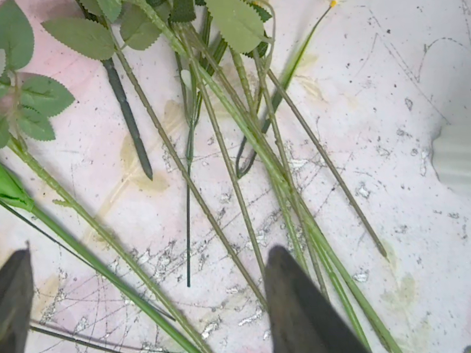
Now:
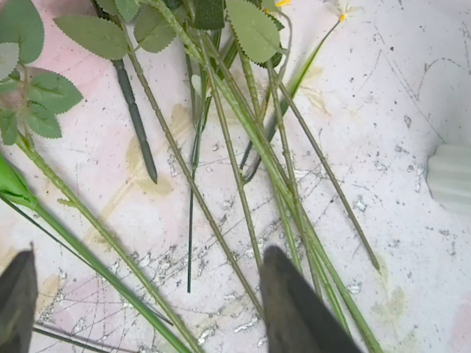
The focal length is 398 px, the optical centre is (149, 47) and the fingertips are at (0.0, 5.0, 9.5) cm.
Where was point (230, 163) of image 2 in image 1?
[223, 157]
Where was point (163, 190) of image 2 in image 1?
[160, 187]
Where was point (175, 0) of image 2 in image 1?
out of view
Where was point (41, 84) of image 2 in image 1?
[33, 88]
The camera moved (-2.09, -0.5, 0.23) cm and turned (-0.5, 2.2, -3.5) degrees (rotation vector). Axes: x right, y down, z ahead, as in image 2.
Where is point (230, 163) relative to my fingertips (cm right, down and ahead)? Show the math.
Same point in image 1: (223, 157)
Lens distortion: small
With the camera's turn undone = (223, 157) rotated by (0.5, -2.2, 3.5) degrees = (200, 156)
Disparity in x = 200 − 230 = -30 px
Pixels from centre = 200 − 149 = 51 px
Depth = (focal length × move right − pixels from centre × move ahead) / disparity = (398 × (-2.09) − 51 × 0.23) / (-30) = (-831.82 − 11.73) / (-30) = -843.55 / (-30) = 28.1 cm
Right of the camera ≈ 5.8 cm
Down from the camera ≈ 7.7 cm
From the fingertips = (right, down, depth) − fingertips = (5.8, 7.7, 28.1) − (0.0, 5.0, 9.5) = (5.8, 2.7, 18.6) cm
Between the fingers? no
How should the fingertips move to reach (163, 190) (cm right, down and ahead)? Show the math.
Same point in image 1: (160, 187)
Lens distortion: small
With the camera's turn undone = (160, 187) rotated by (0.5, -2.2, 3.5) degrees = (136, 183)
Disparity in x = 136 − 163 = -27 px
Pixels from centre = 136 − 149 = -13 px
Depth = (focal length × move right − pixels from centre × move ahead) / disparity = (398 × (-2.09) − (-13) × 0.23) / (-27) = (-831.82 − (-2.99)) / (-27) = -828.83 / (-27) = 30.7 cm
Right of the camera ≈ 1.1 cm
Down from the camera ≈ 10.4 cm
From the fingertips = (right, down, depth) − fingertips = (1.1, 10.4, 30.7) − (0.0, 5.0, 9.5) = (1.1, 5.4, 21.2) cm
Between the fingers? no
